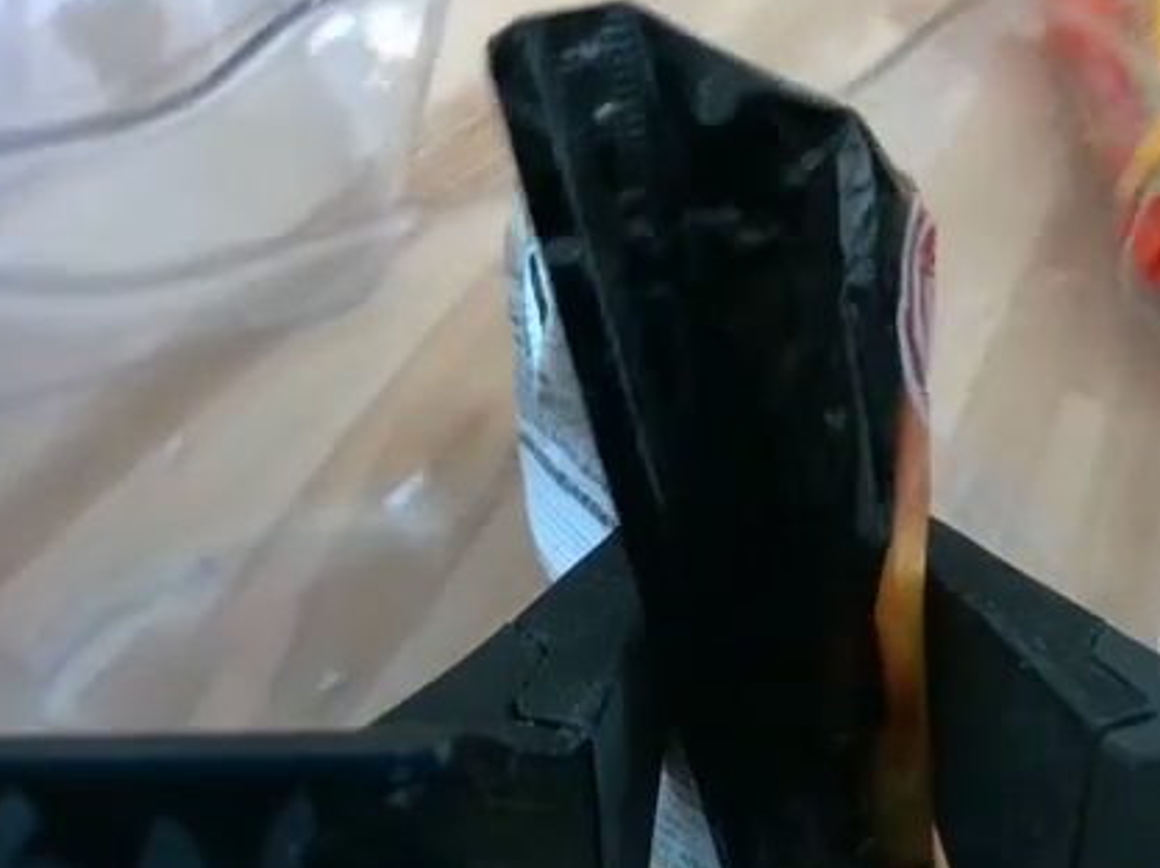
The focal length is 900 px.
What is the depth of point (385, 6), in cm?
25.9
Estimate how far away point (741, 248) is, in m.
0.075
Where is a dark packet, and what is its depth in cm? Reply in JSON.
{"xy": [735, 240], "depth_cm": 7.5}
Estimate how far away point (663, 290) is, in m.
0.075
